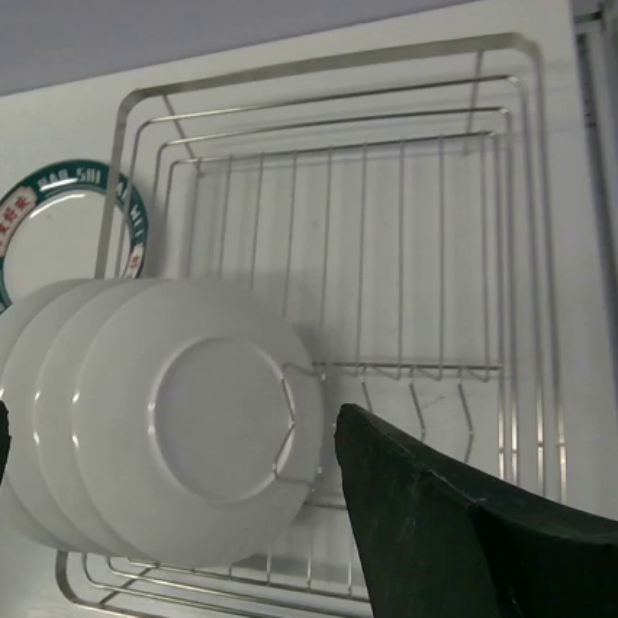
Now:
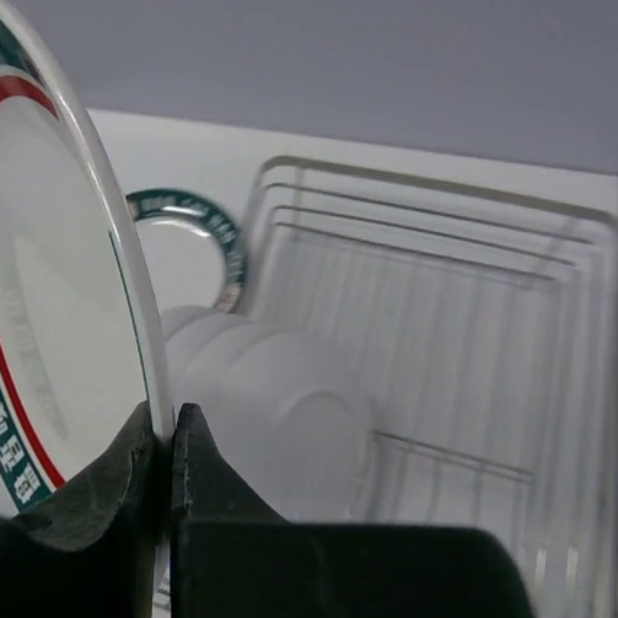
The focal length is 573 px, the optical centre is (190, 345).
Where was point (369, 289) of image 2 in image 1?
[284, 206]
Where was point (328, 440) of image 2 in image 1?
[222, 392]
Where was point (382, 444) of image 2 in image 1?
[329, 375]
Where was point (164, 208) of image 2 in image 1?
[59, 183]
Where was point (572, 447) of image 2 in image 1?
[545, 323]
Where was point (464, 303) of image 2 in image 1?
[392, 192]
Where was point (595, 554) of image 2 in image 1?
[594, 442]
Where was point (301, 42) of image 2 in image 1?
out of view
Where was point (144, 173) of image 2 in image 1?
[37, 153]
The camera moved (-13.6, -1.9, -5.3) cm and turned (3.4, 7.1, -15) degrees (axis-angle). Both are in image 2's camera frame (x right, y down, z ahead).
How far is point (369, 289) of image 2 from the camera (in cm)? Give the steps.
Match in image 1: (284, 206)
Lens distortion: small
Without the rotation = (284, 206) rotated by (-3.4, -7.1, 15) degrees = (240, 262)
Disparity in x = 240 - 369 = -129 px
Pixels from centre = 240 - 190 = 50 px
Depth = (focal length * move right - pixels from centre * move ahead) / disparity = (573 * (-13.6) - 50 * (-5.3)) / (-129) = (-7792.8 - (-265)) / (-129) = -7527.8 / (-129) = 58.4 cm
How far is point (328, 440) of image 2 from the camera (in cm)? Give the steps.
Match in image 1: (222, 392)
Lens distortion: small
Without the rotation = (222, 392) rotated by (-3.4, -7.1, 15) degrees = (134, 424)
Disparity in x = 134 - 328 = -194 px
Pixels from centre = 134 - 190 = -56 px
Depth = (focal length * move right - pixels from centre * move ahead) / disparity = (573 * (-13.6) - (-56) * (-5.3)) / (-194) = (-7792.8 - 296.8) / (-194) = -8089.6 / (-194) = 41.7 cm
